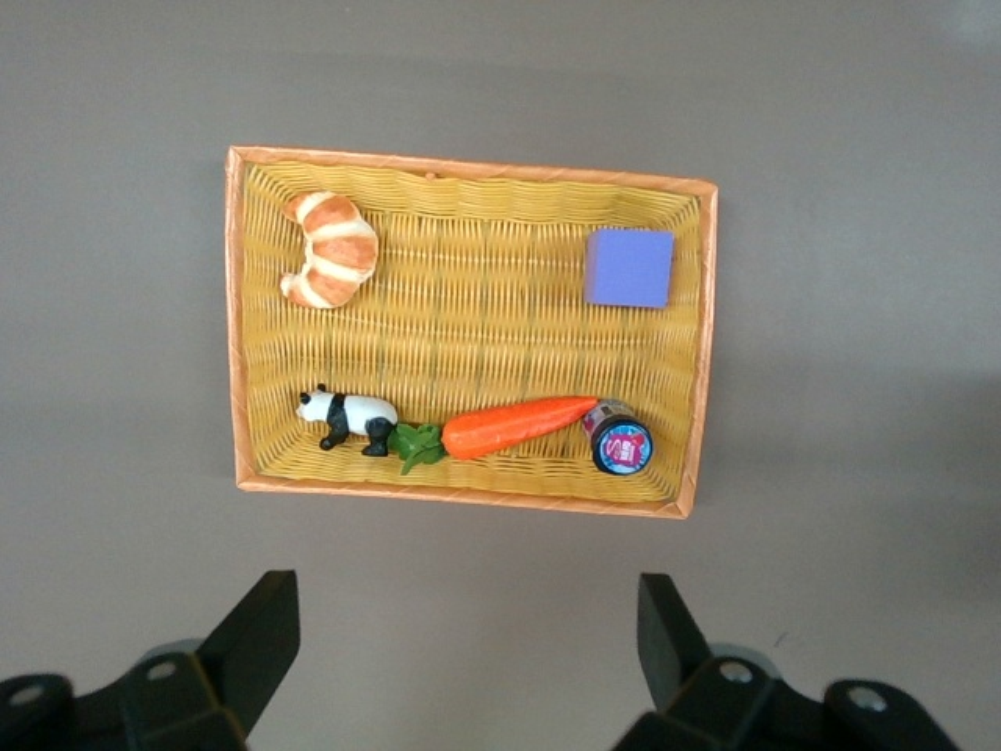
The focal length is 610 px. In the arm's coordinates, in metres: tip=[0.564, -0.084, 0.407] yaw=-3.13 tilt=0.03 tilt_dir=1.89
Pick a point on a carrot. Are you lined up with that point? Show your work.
Carrot: pixel (474, 434)
Where the gripper would land: (491, 398)
Offset right in the image ~ -0.015 m
Offset up in the image ~ -0.027 m
Image right, in the arm's axes = (cos(yaw), sin(yaw)) = (cos(-3.13), sin(-3.13)) = (-1.000, -0.012)
Image up, in the arm's axes = (-sin(yaw), cos(yaw)) = (0.012, -1.000)
Move = offset right * image right + offset up * image up = -0.015 * (-1.000, -0.012) + (-0.027) * (0.012, -1.000) = (0.015, 0.027) m
Goal = tip + move = (0.564, -0.084) + (0.015, 0.027) = (0.579, -0.057) m
Distance to move = sqrt(0.015**2 + 0.027**2) = 0.031 m
Lined up (within 0.02 m)? 0.031 >= 0.02, so no
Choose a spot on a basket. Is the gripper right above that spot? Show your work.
Basket: pixel (471, 319)
Where the gripper would land: (491, 398)
Offset right in the image ~ -0.016 m
Offset up in the image ~ 0.074 m
Image right, in the arm's axes = (cos(yaw), sin(yaw)) = (cos(-3.13), sin(-3.13)) = (-1.000, -0.012)
Image up, in the arm's axes = (-sin(yaw), cos(yaw)) = (0.012, -1.000)
Move = offset right * image right + offset up * image up = -0.016 * (-1.000, -0.012) + 0.074 * (0.012, -1.000) = (0.017, -0.074) m
Goal = tip + move = (0.564, -0.084) + (0.017, -0.074) = (0.581, -0.158) m
Distance to move = sqrt(0.017**2 + (-0.074)**2) = 0.076 m
Lined up (within 0.02 m)? 0.076 >= 0.02, so no
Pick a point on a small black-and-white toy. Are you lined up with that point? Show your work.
Small black-and-white toy: pixel (363, 415)
Where the gripper would land: (491, 398)
Offset right in the image ~ -0.114 m
Offset up in the image ~ -0.008 m
Image right, in the arm's axes = (cos(yaw), sin(yaw)) = (cos(-3.13), sin(-3.13)) = (-1.000, -0.012)
Image up, in the arm's axes = (-sin(yaw), cos(yaw)) = (0.012, -1.000)
Move = offset right * image right + offset up * image up = -0.114 * (-1.000, -0.012) + (-0.008) * (0.012, -1.000) = (0.114, 0.009) m
Goal = tip + move = (0.564, -0.084) + (0.114, 0.009) = (0.678, -0.075) m
Distance to move = sqrt(0.114**2 + 0.009**2) = 0.114 m
Lined up (within 0.02 m)? 0.114 >= 0.02, so no
